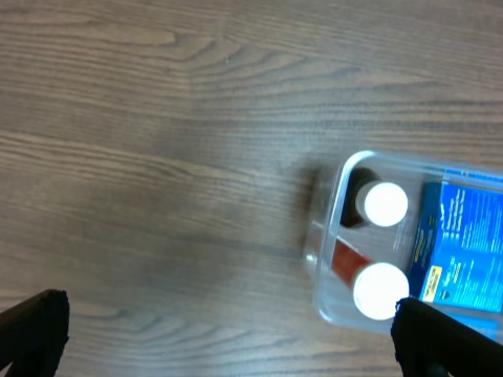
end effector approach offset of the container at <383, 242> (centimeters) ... 21.5
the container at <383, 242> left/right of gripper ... right
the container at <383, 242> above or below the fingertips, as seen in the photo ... above
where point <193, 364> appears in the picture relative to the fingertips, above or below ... below
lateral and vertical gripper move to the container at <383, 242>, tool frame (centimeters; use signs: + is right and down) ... 15.5, 12.8
